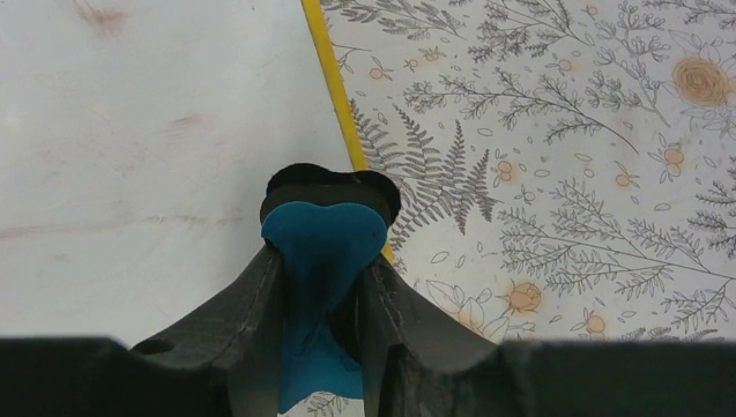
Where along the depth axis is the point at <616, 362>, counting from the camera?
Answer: Seen from the camera, the point at <616, 362> lies at a depth of 1.4 in.
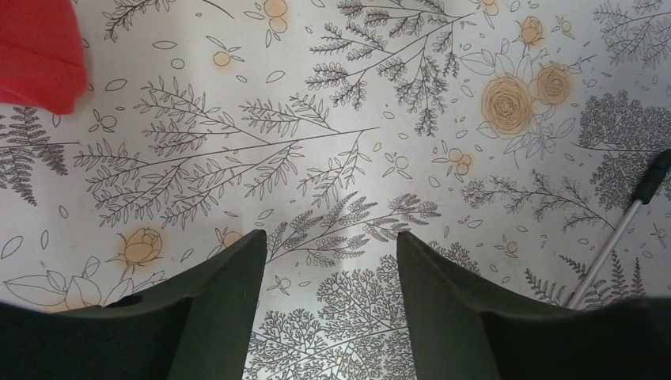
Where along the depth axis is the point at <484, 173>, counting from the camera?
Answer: Seen from the camera, the point at <484, 173> lies at a depth of 8.5 in.
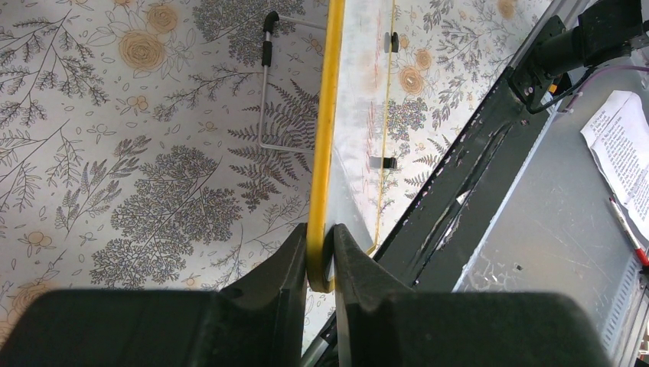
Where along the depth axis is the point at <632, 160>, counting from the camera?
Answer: Seen from the camera, the point at <632, 160> lies at a depth of 26.3 in.
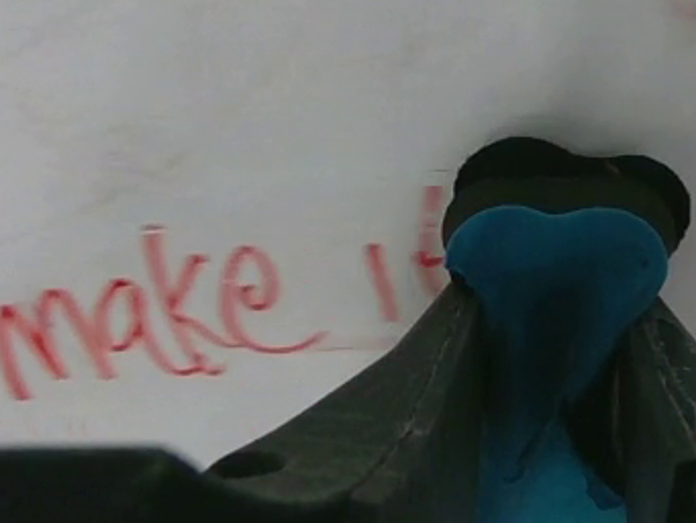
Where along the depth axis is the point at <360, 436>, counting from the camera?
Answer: Seen from the camera, the point at <360, 436> lies at a depth of 3.4 in.
